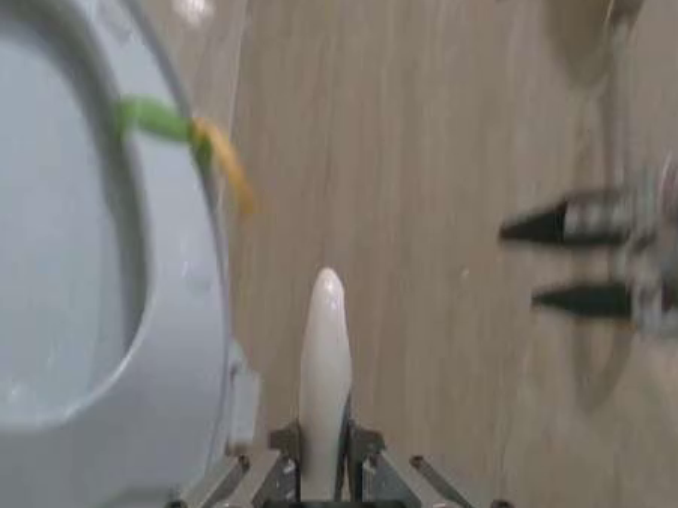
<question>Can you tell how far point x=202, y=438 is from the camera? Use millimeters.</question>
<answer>Point x=202, y=438 sits about 459 millimeters away.</answer>
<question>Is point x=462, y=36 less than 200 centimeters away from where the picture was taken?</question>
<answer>Yep.</answer>
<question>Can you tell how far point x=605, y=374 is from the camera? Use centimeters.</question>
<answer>59.2 centimeters.</answer>
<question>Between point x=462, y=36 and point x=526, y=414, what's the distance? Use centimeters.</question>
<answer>I get 44.3 centimeters.</answer>
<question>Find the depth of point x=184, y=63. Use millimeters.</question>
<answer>I'd say 990 millimeters.</answer>
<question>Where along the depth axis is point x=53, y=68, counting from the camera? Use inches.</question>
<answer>The depth is 18.9 inches.</answer>
